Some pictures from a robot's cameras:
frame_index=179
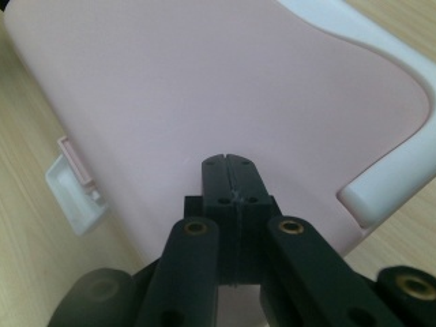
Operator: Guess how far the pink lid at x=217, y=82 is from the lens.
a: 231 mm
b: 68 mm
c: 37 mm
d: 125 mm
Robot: d
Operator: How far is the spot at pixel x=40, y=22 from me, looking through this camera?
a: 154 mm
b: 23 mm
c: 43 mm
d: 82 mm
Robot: a
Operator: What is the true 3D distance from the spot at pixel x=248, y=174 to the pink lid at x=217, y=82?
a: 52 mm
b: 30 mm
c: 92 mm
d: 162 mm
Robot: a
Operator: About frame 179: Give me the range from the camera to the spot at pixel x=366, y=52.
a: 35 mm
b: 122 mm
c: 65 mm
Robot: b
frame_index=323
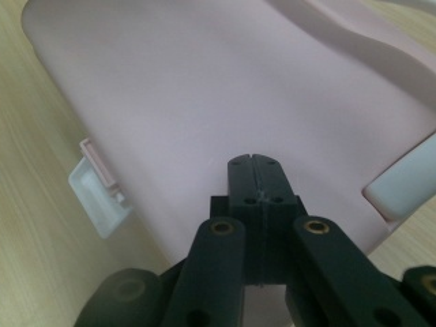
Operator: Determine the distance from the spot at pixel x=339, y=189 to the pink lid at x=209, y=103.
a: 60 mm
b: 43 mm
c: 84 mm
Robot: a
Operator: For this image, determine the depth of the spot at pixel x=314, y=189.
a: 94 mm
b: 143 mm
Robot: a
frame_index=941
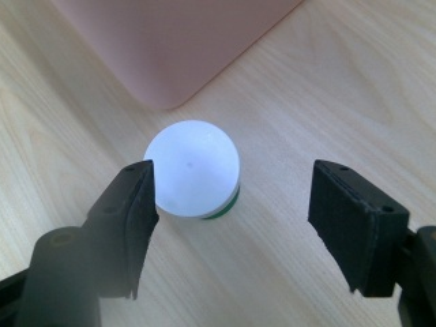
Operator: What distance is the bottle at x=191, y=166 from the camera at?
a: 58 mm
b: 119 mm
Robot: b
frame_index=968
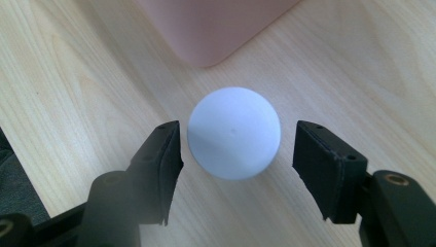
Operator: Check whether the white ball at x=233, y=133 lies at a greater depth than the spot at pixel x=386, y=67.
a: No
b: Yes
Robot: a
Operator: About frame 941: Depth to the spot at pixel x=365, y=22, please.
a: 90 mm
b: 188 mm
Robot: b
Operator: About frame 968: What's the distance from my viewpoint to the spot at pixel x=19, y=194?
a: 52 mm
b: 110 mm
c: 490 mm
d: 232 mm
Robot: d
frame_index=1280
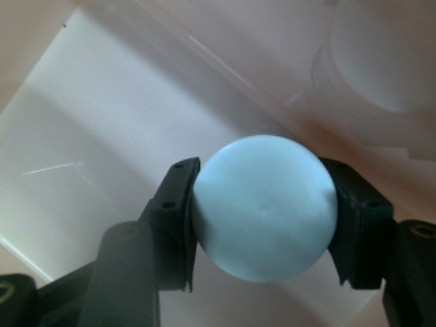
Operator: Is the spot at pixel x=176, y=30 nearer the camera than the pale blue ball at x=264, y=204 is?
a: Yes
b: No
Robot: b
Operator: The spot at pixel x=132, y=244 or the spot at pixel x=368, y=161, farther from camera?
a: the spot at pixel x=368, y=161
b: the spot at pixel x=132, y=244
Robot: a
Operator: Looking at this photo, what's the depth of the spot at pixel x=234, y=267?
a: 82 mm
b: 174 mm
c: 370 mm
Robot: a
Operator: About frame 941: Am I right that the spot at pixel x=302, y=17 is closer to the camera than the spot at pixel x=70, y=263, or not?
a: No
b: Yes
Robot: a
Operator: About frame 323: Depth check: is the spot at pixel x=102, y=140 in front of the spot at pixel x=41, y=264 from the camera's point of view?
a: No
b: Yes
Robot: b
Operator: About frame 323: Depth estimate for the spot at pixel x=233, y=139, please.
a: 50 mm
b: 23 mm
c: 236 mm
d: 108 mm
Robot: d
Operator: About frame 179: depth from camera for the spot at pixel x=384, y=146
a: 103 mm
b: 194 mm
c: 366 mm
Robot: a
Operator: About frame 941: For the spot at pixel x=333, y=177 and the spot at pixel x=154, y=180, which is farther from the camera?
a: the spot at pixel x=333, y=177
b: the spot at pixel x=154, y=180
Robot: b
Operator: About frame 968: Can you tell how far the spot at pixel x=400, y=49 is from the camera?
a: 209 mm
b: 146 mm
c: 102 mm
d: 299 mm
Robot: b
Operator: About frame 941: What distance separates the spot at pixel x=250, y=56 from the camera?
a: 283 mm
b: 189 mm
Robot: b
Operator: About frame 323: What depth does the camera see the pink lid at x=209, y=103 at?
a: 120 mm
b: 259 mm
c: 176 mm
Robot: a
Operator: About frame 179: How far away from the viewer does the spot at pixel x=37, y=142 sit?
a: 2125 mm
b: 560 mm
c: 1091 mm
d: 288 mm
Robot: d
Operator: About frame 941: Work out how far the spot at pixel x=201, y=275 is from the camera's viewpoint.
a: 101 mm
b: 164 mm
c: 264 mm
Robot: b
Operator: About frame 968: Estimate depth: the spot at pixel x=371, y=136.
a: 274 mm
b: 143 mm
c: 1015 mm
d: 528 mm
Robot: b
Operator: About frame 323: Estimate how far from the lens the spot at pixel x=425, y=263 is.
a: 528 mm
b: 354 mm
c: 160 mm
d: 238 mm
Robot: d
